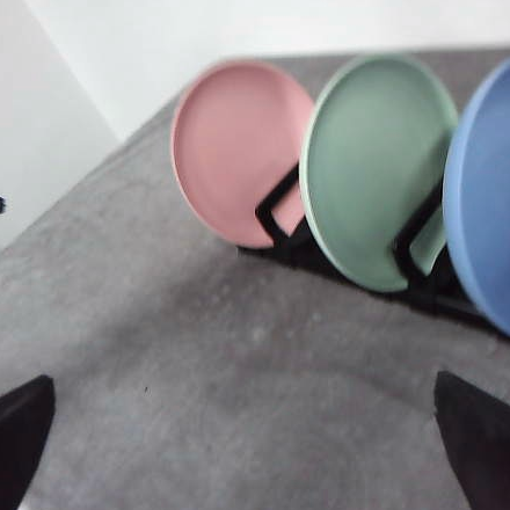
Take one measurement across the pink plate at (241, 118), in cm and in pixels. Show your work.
Physical span ~ 18.5 cm
Opposite edges: (209, 226), (260, 63)
Span in pixels = sqrt((260 - 209)**2 + (226 - 63)**2) = 171 px
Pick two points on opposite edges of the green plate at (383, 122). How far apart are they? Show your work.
Physical span ~ 18.7 cm
Opposite edges: (337, 268), (405, 58)
Span in pixels = sqrt((405 - 337)**2 + (268 - 58)**2) = 221 px
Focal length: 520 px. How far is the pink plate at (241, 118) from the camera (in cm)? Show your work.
Distance from the camera = focal length * physical span / span in pixels = 520 * 18.5 / 171 = 56.3 cm
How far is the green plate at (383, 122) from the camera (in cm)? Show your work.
Distance from the camera = focal length * physical span / span in pixels = 520 * 18.7 / 221 = 44.0 cm
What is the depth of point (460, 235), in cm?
32.2
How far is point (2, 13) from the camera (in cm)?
136.1
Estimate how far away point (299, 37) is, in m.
0.91
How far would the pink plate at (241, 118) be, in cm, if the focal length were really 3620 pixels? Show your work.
Distance from the camera = focal length * physical span / span in pixels = 3620 * 18.5 / 171 = 391.6 cm
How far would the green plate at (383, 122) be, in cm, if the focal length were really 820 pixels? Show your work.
Distance from the camera = focal length * physical span / span in pixels = 820 * 18.7 / 221 = 69.4 cm
